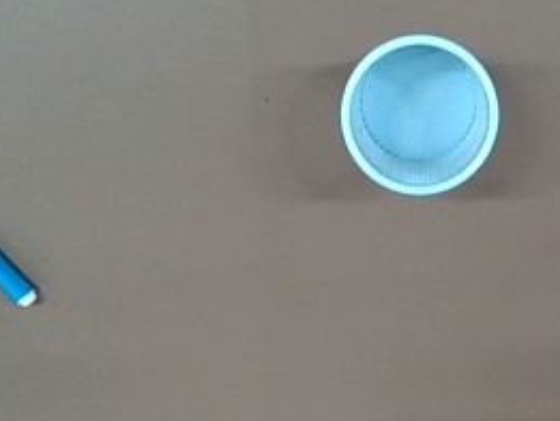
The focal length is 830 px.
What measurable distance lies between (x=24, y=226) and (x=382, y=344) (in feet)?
0.885

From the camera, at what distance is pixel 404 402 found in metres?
0.616

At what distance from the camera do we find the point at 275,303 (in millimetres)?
614

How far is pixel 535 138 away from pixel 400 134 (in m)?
0.093

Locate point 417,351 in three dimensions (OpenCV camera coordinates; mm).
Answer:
(102, 104, 606)

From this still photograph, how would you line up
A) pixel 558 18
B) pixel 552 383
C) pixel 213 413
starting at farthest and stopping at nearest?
1. pixel 213 413
2. pixel 552 383
3. pixel 558 18

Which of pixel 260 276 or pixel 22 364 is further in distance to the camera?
pixel 22 364

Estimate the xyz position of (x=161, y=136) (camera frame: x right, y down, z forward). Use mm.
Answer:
(-78, -49, 600)

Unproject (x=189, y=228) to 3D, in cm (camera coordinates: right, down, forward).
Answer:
(-6.2, 1.4, 61.1)

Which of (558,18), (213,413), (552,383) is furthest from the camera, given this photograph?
(213,413)

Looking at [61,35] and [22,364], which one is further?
[22,364]

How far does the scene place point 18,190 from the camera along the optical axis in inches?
24.56

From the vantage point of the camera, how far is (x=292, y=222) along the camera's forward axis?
0.598 m

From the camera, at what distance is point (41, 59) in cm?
60.1

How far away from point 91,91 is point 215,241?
130mm

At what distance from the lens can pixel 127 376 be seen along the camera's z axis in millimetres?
644

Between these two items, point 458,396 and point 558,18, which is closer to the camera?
point 558,18

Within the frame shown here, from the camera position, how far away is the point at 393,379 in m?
0.613

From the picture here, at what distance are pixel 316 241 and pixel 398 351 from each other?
0.335ft

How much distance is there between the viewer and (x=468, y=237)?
581mm

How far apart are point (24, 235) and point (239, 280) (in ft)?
0.509

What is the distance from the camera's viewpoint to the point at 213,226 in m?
0.608

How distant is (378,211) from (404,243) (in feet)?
0.097
